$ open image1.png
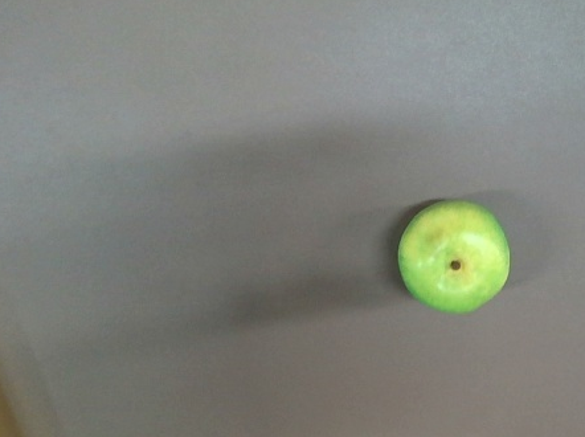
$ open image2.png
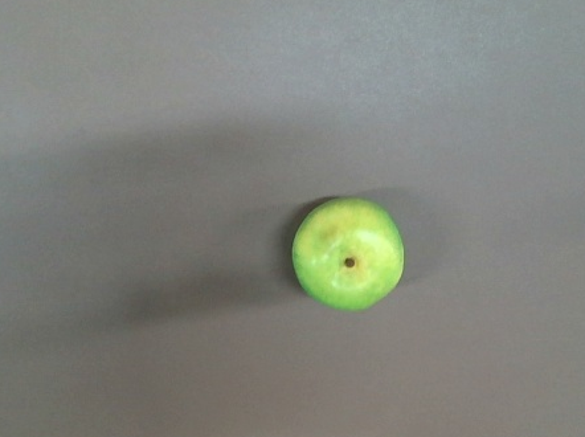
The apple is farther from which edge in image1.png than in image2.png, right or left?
left
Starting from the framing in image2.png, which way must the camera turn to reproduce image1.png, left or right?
left
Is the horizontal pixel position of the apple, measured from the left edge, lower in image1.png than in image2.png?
no
